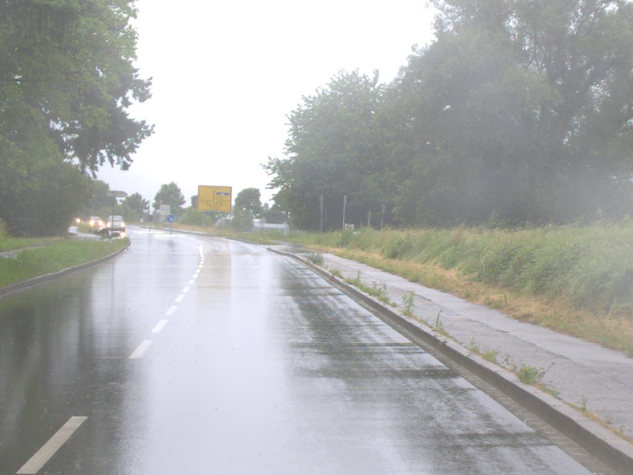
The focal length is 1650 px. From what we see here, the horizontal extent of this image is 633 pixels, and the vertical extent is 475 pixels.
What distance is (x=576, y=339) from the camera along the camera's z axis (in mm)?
21836

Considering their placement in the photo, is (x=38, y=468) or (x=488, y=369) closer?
(x=38, y=468)

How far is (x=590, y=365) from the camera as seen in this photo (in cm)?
1717

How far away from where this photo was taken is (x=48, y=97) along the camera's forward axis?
45.0 m

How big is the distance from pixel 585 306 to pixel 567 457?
14997mm

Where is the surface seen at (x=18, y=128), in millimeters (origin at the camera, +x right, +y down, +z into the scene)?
(-8399, -3055, 46632)

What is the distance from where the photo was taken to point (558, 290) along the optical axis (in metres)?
29.5

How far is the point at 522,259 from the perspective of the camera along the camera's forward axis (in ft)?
116

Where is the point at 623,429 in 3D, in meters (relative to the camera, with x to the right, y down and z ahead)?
(2.18, 1.35, 11.68)

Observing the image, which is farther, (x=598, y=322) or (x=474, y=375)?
(x=598, y=322)

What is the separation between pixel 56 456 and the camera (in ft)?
35.2

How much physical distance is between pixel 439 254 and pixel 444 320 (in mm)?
26381

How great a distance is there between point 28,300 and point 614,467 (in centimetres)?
2837

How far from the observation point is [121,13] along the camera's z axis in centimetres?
4078

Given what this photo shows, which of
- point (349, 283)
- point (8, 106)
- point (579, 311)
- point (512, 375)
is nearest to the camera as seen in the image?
point (512, 375)

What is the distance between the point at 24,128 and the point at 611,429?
35.4 meters

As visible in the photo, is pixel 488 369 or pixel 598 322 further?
pixel 598 322

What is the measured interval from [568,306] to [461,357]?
8571 millimetres

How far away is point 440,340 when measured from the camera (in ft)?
70.8

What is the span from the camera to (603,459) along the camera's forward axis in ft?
35.3

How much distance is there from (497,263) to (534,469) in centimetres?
2635

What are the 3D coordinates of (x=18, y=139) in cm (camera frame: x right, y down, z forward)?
(-860, -280, 4761)

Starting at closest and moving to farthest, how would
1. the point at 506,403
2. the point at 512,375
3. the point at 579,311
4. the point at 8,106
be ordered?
1. the point at 506,403
2. the point at 512,375
3. the point at 579,311
4. the point at 8,106
